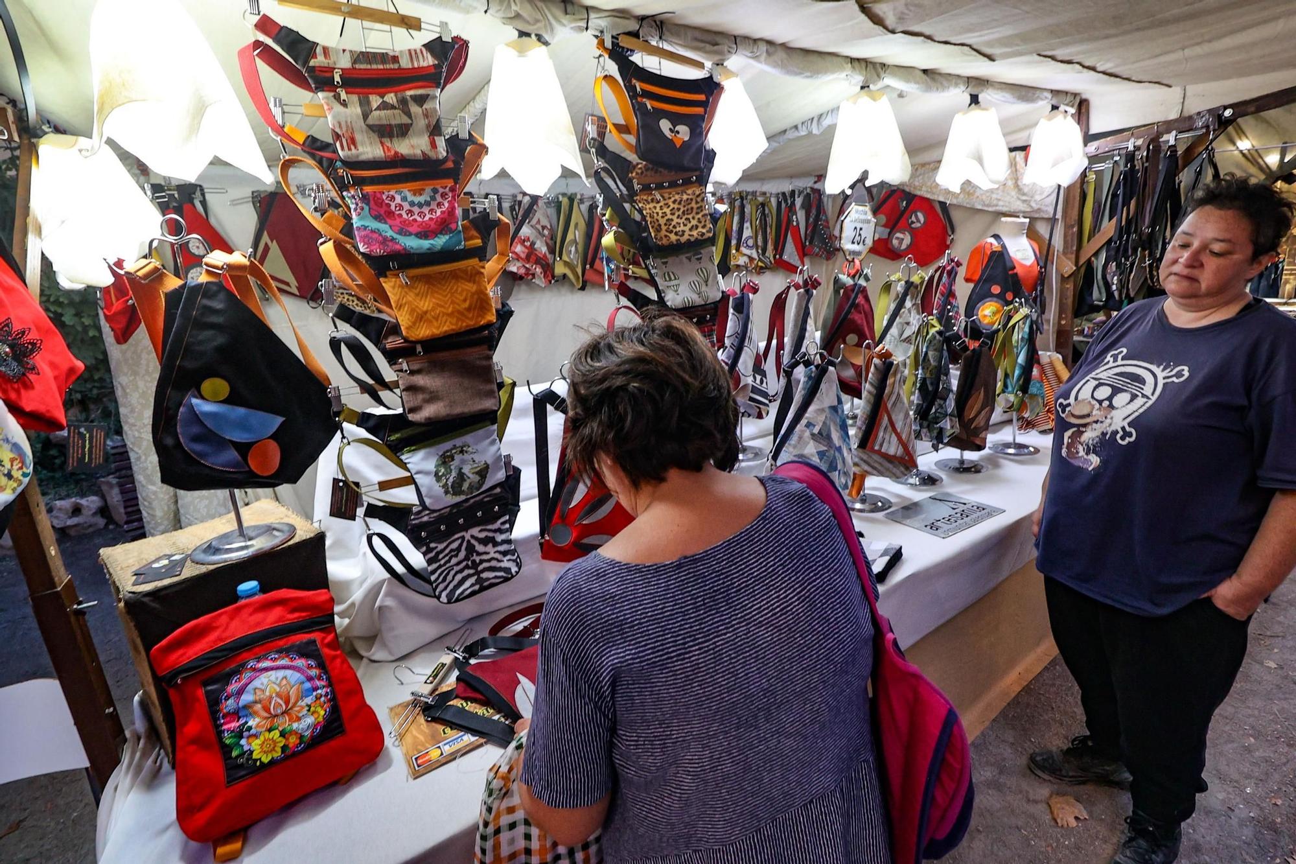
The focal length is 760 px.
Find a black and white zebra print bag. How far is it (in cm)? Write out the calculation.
Pixel: (457, 545)
Edges: (391, 576), (516, 518)
Size in pixels = sqrt((516 - 391)^2 + (576 - 518)^2) = 138 px
Actual size ≈ 26.0 cm
Depth = focal length * actual size / size in pixels = 760 * 26.0 / 138 = 143.2 cm
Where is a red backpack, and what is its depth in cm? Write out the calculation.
Pixel: (906, 723)
Edges: (816, 466), (948, 851)
Size in pixels = sqrt((948 - 816)^2 + (851 - 466)^2) = 407 px
Actual size ≈ 53.9 cm
Depth = focal length * actual size / size in pixels = 760 * 53.9 / 407 = 100.6 cm
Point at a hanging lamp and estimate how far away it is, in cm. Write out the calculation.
Pixel: (527, 118)
Edges: (517, 39), (539, 194)
Size in pixels = sqrt((539 - 517)^2 + (194 - 39)^2) = 157 px
Actual size ≈ 30.9 cm
Depth = focal length * actual size / size in pixels = 760 * 30.9 / 157 = 149.6 cm
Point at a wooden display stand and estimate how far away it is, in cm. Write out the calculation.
Pixel: (199, 589)
Edges: (127, 638), (303, 519)
Size in pixels = sqrt((303 - 127)^2 + (638 - 519)^2) = 212 px
Actual size ≈ 35.0 cm
Depth = focal length * actual size / size in pixels = 760 * 35.0 / 212 = 125.5 cm
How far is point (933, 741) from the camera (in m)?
0.981
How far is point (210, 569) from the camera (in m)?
1.224
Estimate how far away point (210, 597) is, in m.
1.238
